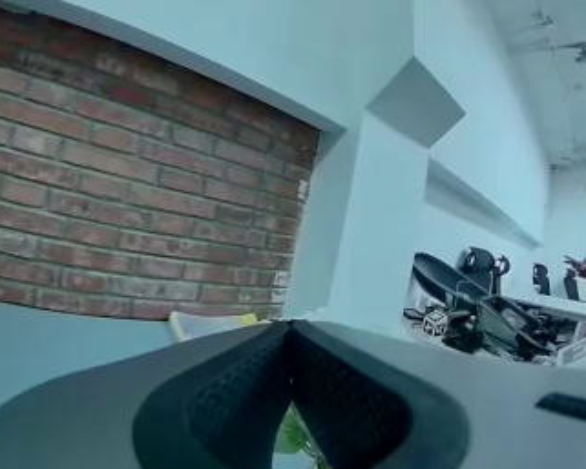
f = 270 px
### Would you say the surface at (247, 166) or the surface at (513, 207) is farther from the camera?
surface at (513, 207)

### What distance separates the surface at (408, 208) from the camera? I need it in mm.
953

### Range to the surface at (334, 72)? I need it in mm.
739

### Let me check the distance from the surface at (106, 270) to the surface at (334, 72). I need it in mm.
843

### Compute the depth of the surface at (106, 270) in camera coordinates. I need it in mm.
605

### From this vantage point, how far off is the surface at (148, 134)? I need it in mm.
602

